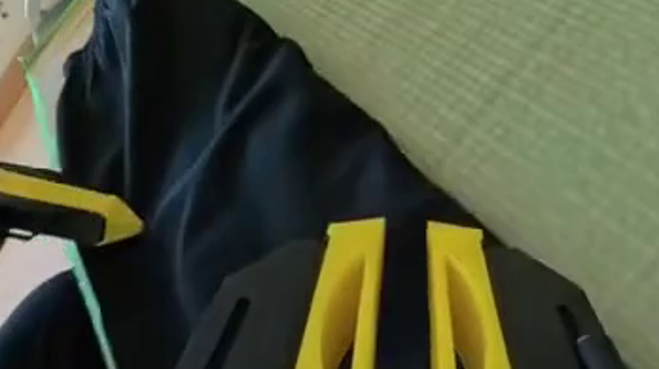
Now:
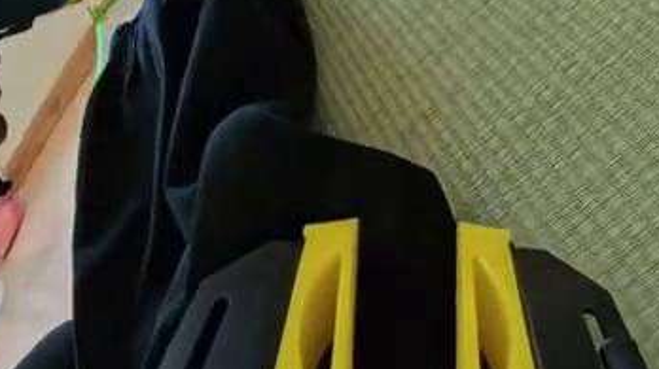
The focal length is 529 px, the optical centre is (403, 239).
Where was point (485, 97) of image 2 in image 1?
[353, 32]
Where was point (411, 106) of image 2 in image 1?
[308, 50]
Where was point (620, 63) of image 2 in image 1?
out of view
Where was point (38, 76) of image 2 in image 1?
out of view
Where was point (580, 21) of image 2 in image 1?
out of view
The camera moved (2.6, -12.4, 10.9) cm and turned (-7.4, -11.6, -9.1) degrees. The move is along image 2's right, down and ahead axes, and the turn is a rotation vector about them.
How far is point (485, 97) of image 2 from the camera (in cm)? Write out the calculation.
Match in image 1: (353, 32)
Lens distortion: too large to triangulate
Depth by eye ≈ 21.6 cm
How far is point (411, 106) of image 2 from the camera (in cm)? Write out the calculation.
Match in image 1: (308, 50)
Lens distortion: too large to triangulate
Depth by eye ≈ 24.0 cm
